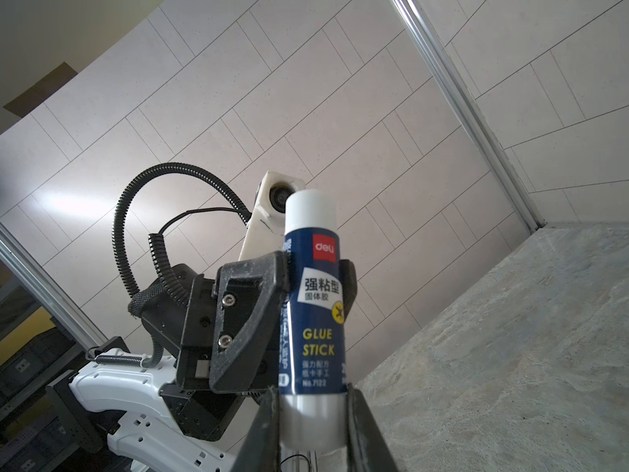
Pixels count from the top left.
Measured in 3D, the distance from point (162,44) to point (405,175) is 645 mm.
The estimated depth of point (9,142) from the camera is 620 mm.
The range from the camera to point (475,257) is 700 mm.
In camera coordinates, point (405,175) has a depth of 686 mm.
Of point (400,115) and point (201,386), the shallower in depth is point (201,386).
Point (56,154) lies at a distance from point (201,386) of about 756 mm.
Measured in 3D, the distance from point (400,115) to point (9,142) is 912 mm.
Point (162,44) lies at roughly 645 mm from the camera.
